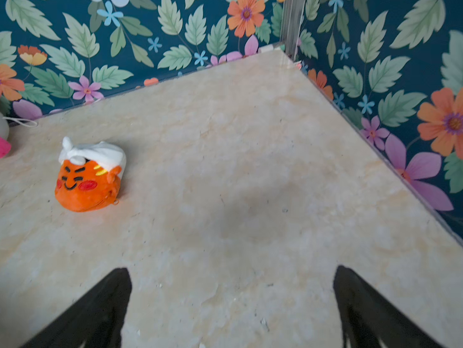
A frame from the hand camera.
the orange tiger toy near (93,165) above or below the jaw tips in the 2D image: Above
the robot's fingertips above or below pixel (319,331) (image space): Above
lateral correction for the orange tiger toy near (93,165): Left
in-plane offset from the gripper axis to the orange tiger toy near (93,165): Left: 6.9 inches, down: 1.7 inches
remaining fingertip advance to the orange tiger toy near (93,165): 7.2 inches
